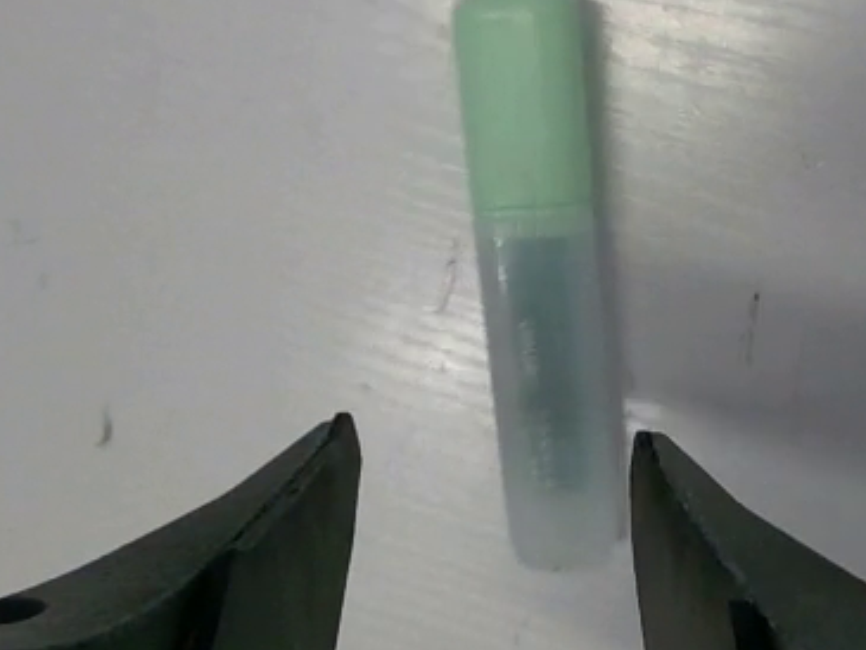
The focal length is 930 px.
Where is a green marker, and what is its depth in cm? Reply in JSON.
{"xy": [518, 34], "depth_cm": 17.2}
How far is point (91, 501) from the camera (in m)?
0.245
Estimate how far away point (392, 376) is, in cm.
20.9
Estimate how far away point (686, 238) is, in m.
0.183
